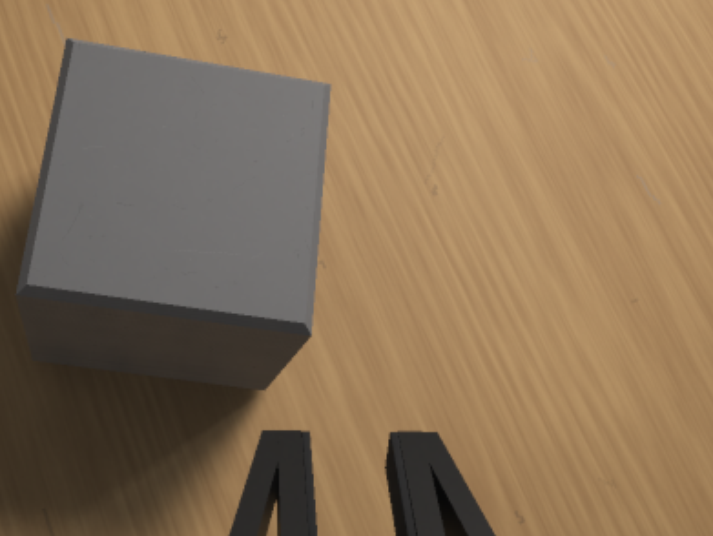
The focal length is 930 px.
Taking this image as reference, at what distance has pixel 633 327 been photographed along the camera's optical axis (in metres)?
0.208

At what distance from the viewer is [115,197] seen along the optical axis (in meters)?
0.140

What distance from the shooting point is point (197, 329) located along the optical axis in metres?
0.143

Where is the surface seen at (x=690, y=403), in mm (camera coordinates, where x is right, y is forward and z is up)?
(70, 205, -29)

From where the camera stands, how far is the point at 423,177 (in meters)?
0.206

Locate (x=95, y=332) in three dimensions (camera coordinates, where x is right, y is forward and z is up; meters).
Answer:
(-0.042, 0.149, -0.011)

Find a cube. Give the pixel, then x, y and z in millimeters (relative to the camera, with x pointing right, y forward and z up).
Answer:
(175, 217), at (-28, 141, 8)

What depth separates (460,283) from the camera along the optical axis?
0.200 meters

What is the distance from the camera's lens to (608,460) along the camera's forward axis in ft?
0.643

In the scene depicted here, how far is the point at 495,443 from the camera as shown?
19.1 cm

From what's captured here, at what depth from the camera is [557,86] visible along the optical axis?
0.734 ft
